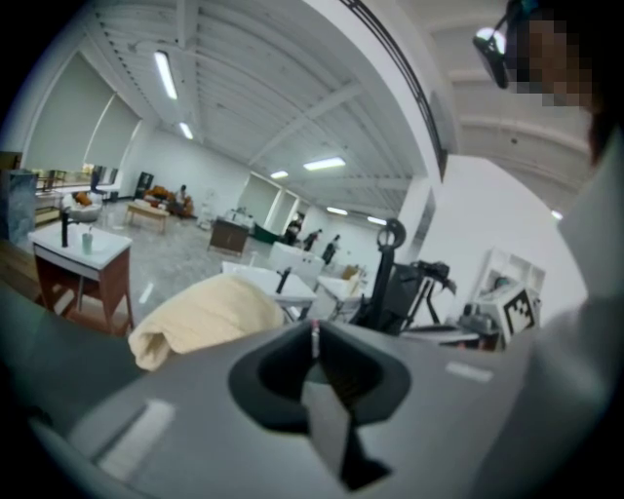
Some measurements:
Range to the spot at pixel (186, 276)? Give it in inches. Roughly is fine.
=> Depth: 65 inches.
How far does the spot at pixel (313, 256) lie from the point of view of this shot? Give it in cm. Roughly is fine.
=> Around 404 centimetres.
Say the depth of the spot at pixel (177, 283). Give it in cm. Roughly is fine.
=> The depth is 143 centimetres.
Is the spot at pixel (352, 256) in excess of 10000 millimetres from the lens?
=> No.
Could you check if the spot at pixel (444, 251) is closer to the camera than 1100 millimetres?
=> No.
